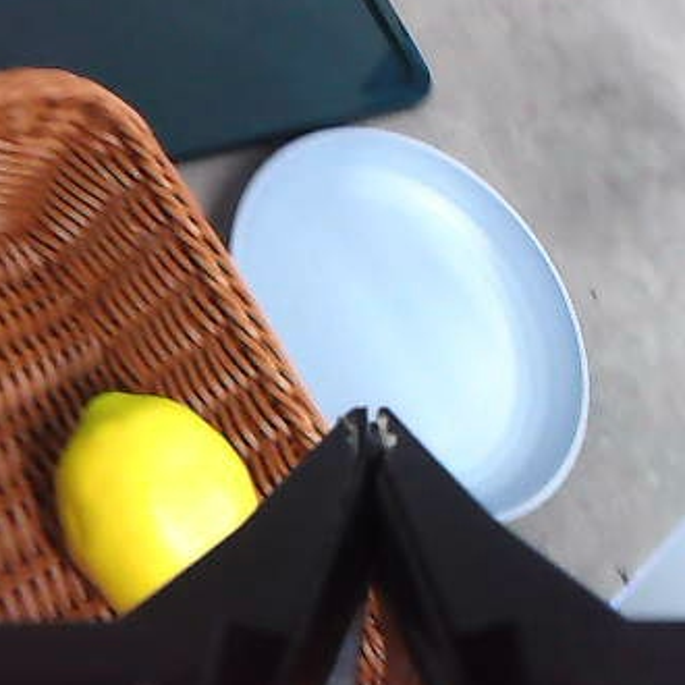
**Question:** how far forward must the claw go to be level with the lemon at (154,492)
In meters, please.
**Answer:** Around 0.126 m forward.

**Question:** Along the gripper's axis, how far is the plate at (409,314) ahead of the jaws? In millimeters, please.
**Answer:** 313 mm ahead.

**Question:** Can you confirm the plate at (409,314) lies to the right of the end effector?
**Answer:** yes

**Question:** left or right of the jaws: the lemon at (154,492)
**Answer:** That's left.

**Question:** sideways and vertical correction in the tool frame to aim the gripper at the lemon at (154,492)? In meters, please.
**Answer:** Move the gripper 0.065 m left and 0.097 m down.

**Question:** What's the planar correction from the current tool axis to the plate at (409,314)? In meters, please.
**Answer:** The in-plane displacement from the gripper axis to the plate at (409,314) amounts to 0.019 m right and 0.122 m down.

